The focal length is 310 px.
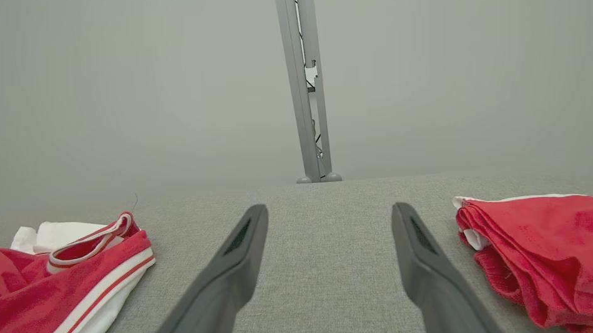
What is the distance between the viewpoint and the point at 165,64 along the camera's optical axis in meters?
0.665

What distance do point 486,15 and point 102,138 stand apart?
876 millimetres

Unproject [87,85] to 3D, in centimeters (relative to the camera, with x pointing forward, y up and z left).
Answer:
(70.4, 18.0, 46.1)

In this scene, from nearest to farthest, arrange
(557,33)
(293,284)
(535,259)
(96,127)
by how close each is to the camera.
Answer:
(535,259) → (293,284) → (557,33) → (96,127)

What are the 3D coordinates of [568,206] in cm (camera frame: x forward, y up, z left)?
(24.9, -3.6, -24.1)

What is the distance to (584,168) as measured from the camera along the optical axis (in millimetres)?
646

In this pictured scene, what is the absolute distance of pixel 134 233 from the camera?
0.317 m

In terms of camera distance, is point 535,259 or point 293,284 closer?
point 535,259

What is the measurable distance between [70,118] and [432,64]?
82.0 cm

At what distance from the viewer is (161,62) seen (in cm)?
66.3

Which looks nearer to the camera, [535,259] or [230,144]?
[535,259]

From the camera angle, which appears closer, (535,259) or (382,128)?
(535,259)

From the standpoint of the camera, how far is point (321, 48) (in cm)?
62.2

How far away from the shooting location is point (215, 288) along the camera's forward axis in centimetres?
7.4

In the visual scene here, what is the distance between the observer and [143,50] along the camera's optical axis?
2.152ft

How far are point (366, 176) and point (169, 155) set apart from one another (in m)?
0.474

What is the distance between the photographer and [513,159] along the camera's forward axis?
663mm

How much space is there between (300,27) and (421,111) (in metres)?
0.309

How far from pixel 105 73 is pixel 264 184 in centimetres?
42.2

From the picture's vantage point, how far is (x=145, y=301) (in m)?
0.268

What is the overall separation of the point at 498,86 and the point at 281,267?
597mm

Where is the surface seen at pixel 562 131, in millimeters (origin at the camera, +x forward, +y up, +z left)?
(618, 76, -587)

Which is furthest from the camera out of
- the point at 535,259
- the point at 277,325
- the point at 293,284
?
the point at 293,284
